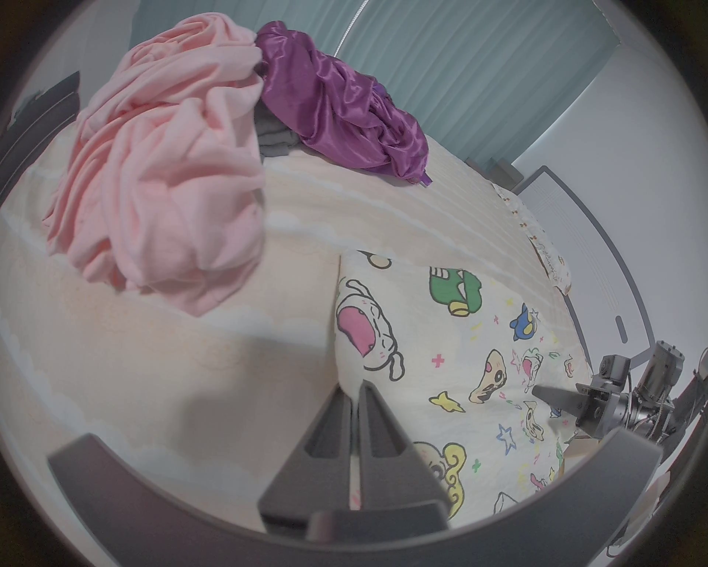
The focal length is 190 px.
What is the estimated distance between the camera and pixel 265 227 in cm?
12.4

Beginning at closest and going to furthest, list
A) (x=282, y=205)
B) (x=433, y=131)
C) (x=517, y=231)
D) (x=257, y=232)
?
(x=257, y=232) → (x=282, y=205) → (x=517, y=231) → (x=433, y=131)

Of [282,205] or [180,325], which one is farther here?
[282,205]

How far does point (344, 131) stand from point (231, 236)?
18.8cm

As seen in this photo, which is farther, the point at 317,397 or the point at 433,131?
the point at 433,131

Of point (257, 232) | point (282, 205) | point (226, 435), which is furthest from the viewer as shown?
point (282, 205)

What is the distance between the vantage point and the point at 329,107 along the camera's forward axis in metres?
0.157

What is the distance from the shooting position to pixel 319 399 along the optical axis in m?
0.087

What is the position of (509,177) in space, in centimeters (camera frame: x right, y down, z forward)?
(129.0, -87.5, 116.9)

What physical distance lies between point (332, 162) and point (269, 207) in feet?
0.401

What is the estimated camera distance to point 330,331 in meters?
0.110

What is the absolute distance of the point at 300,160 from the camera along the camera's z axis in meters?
0.186

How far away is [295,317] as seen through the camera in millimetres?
104

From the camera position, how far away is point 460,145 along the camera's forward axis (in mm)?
1206

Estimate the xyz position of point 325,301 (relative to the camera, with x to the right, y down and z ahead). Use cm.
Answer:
(-1.7, 1.1, 11.7)

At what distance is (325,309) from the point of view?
115mm

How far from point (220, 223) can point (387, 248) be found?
0.444ft

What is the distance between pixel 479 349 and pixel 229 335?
15.4 centimetres

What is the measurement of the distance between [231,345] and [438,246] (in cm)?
22.8

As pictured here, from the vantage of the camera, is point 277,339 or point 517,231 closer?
point 277,339

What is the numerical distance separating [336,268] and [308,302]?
0.112 feet

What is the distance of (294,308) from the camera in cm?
10.6

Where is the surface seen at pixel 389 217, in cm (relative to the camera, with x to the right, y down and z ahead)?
(3.9, -7.3, 20.0)
